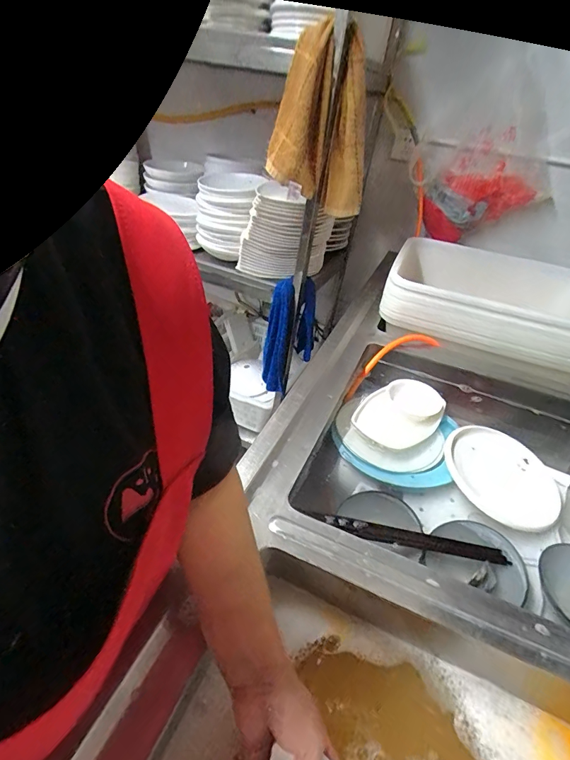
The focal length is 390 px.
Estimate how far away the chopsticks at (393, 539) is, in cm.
57.8
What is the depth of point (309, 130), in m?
0.838
